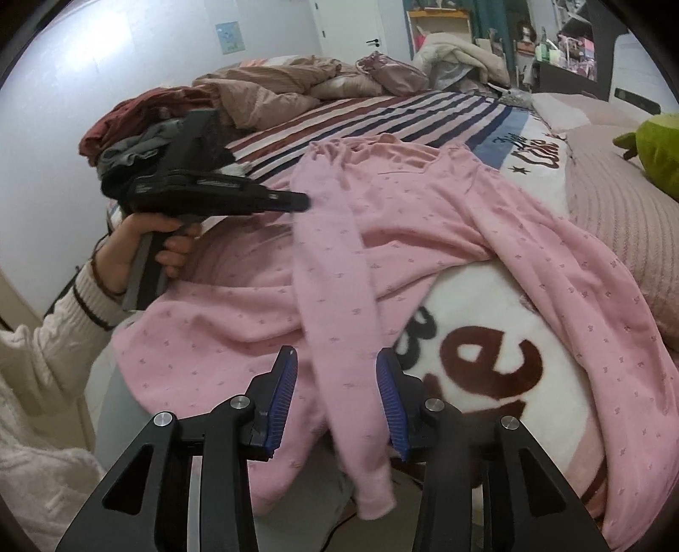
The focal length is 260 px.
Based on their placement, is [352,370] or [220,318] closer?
[352,370]

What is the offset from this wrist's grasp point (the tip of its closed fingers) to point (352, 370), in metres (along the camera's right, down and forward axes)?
(0.009, 0.012, 0.022)

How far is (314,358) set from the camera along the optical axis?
0.159 meters

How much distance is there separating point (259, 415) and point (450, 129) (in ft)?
2.173

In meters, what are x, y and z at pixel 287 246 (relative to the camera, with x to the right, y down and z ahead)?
(-0.045, -0.041, 0.251)

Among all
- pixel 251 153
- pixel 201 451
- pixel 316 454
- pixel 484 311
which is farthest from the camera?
pixel 251 153

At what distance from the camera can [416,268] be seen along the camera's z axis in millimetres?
200

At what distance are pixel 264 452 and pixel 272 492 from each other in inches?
2.89

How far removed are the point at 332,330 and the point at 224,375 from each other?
86mm

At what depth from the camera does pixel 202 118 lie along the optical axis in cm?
19.2

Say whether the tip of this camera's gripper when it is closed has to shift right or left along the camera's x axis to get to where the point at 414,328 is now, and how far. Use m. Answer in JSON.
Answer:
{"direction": "right", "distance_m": 0.056}

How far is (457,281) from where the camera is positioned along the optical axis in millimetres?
199

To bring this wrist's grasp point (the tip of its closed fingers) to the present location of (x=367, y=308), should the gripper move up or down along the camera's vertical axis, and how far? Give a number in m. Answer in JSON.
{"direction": "up", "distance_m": 0.023}

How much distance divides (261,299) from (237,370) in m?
0.061

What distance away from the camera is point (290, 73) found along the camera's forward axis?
726 millimetres

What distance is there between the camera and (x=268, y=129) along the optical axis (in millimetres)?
720

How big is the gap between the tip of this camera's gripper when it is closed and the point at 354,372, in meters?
0.027

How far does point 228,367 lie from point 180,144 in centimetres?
20.5

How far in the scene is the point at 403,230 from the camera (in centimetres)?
22.0

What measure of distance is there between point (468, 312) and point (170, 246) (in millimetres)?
268

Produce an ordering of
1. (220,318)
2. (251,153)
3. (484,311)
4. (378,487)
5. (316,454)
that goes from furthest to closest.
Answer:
1. (251,153)
2. (220,318)
3. (484,311)
4. (316,454)
5. (378,487)

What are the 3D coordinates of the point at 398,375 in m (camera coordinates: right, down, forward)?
(0.026, 0.035, 0.099)

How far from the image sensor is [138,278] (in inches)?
8.10

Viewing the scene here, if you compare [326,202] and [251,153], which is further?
[251,153]

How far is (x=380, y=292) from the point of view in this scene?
19.0cm

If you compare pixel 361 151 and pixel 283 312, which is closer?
pixel 283 312

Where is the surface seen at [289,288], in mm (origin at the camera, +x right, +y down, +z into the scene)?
(-36, -1, 207)
